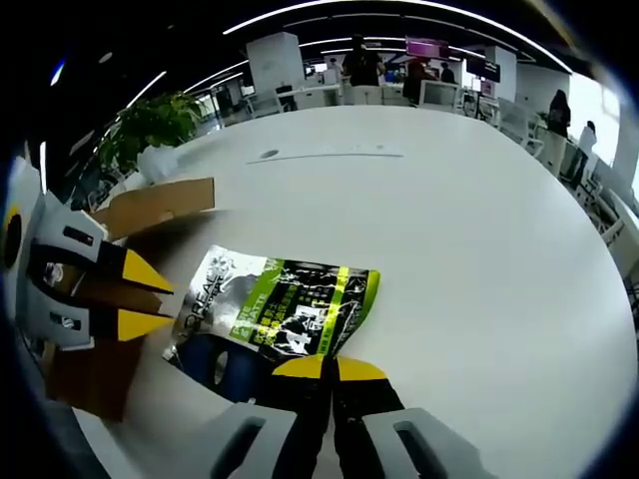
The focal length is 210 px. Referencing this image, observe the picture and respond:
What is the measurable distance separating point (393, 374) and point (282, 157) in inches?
14.83

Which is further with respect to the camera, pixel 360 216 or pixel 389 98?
pixel 389 98

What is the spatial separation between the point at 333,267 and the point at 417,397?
0.367 feet

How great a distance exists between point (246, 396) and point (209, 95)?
20.962ft

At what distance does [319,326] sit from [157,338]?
0.515ft

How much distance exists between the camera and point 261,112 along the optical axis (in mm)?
2466

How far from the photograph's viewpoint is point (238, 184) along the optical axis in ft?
1.003

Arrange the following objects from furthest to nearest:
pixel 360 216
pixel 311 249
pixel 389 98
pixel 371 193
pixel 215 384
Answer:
pixel 389 98, pixel 371 193, pixel 360 216, pixel 311 249, pixel 215 384

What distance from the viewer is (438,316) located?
0.128 meters

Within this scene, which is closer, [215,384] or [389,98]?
[215,384]

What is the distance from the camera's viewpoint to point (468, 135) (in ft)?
1.299

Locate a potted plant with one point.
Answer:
(152, 122)

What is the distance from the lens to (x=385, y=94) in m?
2.014

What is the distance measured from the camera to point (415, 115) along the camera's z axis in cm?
54.2

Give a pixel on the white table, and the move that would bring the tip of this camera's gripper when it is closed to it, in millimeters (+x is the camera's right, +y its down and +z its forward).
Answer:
(479,230), offset (143, -83, 47)

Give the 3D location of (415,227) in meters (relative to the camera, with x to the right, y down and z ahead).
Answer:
(0.083, -0.029, 0.188)

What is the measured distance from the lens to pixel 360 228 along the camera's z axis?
0.643 feet

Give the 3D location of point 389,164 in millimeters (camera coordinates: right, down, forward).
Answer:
(91, -138, 283)

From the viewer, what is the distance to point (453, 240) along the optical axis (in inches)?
6.71
